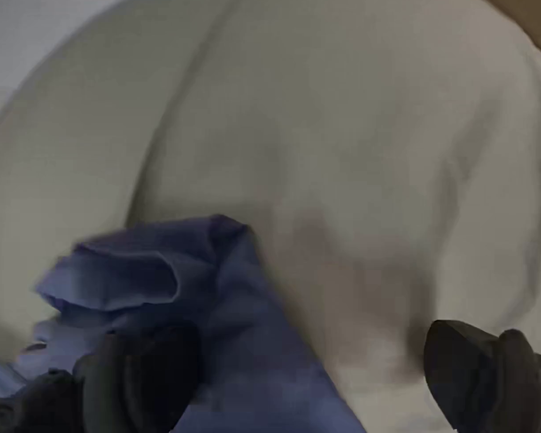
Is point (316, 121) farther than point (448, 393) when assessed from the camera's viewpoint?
Yes

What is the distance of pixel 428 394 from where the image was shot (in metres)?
0.073

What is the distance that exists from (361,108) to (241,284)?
0.107 metres

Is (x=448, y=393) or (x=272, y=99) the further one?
(x=272, y=99)

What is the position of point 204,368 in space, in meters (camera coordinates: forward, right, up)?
(0.092, -0.030, -0.063)

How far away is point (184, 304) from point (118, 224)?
70 millimetres

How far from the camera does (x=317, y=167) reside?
115 millimetres

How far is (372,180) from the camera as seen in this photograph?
0.107m

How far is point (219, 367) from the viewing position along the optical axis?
91 mm

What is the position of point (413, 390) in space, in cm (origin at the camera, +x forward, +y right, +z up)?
(7.5, 5.5, -7.3)

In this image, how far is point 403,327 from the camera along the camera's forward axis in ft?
0.279

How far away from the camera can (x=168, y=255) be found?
0.100m

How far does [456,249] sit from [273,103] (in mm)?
121

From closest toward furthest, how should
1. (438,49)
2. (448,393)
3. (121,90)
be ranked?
(448,393) → (438,49) → (121,90)

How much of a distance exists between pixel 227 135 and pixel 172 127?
4.3 centimetres

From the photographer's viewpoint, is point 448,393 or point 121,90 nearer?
point 448,393

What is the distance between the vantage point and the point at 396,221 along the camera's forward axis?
0.325 ft

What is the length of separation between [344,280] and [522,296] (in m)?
0.090

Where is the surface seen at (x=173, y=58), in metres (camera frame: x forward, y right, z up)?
(0.178, -0.087, 0.131)

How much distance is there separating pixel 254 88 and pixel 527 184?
0.558ft

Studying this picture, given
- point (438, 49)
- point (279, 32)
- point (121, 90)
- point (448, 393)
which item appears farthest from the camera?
point (121, 90)

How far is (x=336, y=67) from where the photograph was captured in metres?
0.135

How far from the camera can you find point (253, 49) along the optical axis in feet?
0.517
